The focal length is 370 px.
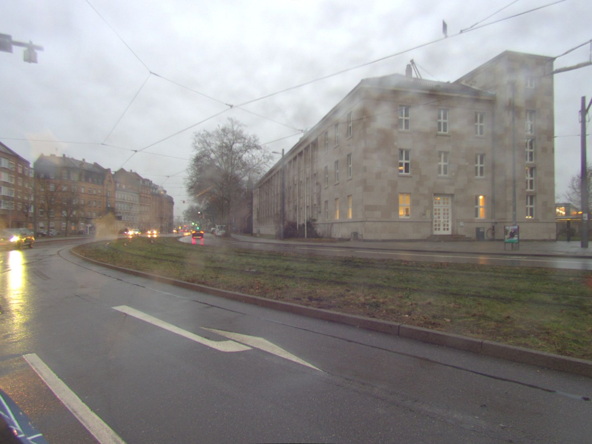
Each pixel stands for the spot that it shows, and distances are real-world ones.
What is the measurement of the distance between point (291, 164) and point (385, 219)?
28692 mm

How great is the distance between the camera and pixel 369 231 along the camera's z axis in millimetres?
29010

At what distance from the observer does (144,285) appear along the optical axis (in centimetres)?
948

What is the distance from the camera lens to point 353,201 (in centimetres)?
3117

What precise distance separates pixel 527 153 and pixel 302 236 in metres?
20.9

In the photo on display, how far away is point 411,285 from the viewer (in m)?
8.58

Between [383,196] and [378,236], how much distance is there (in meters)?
3.14

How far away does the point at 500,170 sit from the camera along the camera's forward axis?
102ft

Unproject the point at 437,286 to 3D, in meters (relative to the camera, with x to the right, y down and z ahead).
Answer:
(3.28, 1.44, 8.53)

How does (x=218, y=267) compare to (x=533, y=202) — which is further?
(x=533, y=202)

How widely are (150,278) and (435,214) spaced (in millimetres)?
26047

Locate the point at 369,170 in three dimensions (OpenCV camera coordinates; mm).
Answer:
(5798, -3938, 29224)

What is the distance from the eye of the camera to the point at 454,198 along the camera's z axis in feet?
102

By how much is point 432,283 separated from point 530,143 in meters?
29.7

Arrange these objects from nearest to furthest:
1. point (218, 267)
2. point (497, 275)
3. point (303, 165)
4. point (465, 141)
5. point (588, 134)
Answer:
point (497, 275) → point (218, 267) → point (588, 134) → point (465, 141) → point (303, 165)

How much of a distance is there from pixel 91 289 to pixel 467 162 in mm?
30436

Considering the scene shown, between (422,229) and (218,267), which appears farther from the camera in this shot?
(422,229)

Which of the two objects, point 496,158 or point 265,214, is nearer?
point 496,158

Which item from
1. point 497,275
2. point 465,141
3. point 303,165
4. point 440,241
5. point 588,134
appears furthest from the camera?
point 303,165

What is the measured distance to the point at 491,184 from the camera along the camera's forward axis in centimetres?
3179

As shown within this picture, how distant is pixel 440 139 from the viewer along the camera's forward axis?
30707 mm

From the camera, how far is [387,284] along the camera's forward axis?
8808 mm

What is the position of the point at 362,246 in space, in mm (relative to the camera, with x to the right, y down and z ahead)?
(4586, 1616, 25282)
